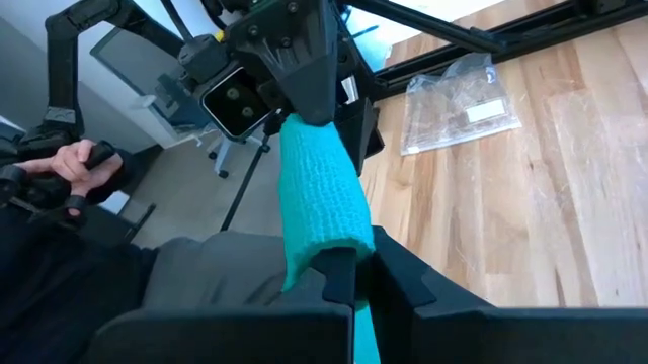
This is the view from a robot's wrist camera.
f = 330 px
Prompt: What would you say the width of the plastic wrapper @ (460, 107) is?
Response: about 146 millimetres

